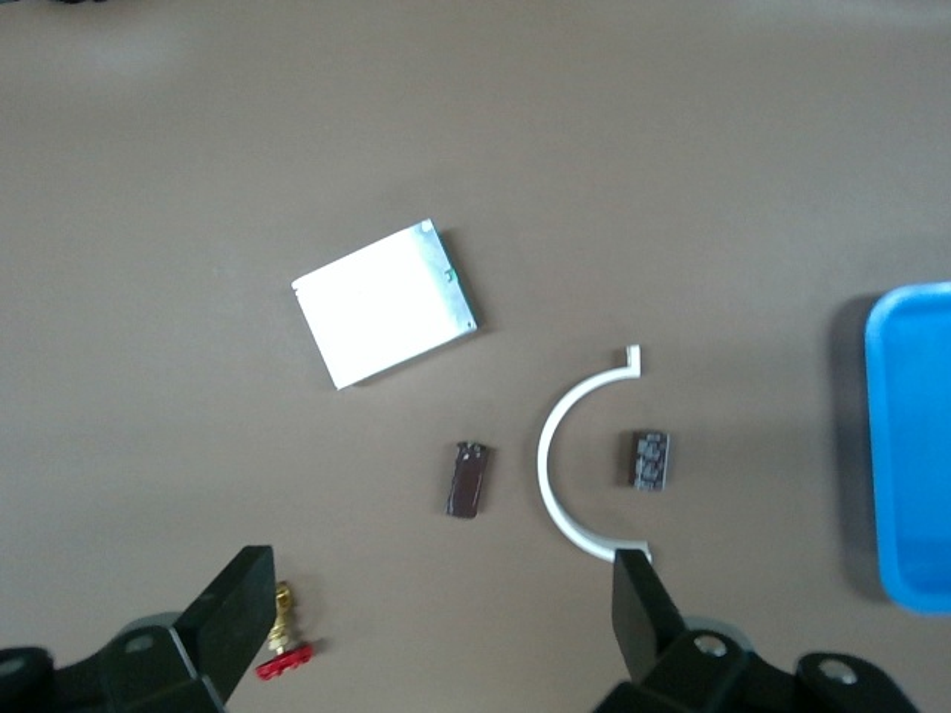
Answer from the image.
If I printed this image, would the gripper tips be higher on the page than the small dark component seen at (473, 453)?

No

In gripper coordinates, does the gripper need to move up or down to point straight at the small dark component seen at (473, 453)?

Down

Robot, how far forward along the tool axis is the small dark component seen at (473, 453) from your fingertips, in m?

0.327 metres

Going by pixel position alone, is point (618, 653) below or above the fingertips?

Below

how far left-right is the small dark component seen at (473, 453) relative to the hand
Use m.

Right: 0.004 metres

